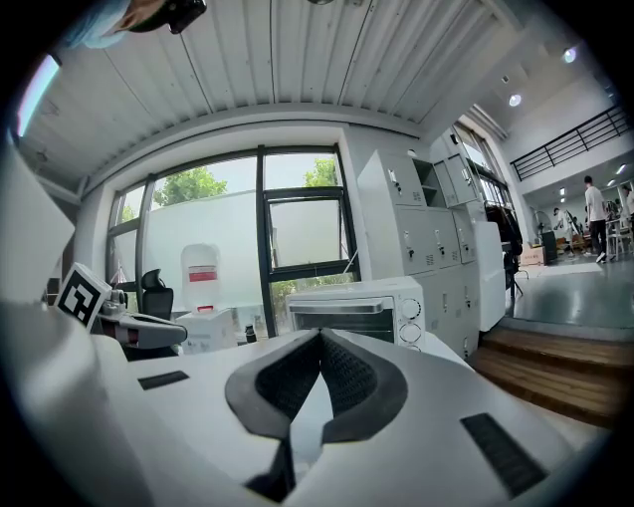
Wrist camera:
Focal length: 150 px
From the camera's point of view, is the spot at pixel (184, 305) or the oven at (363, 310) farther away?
The spot at pixel (184, 305).
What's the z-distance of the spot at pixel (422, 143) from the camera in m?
1.64 m.
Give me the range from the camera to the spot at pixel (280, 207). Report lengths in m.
1.59 m.
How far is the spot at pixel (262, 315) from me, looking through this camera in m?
1.41 m.
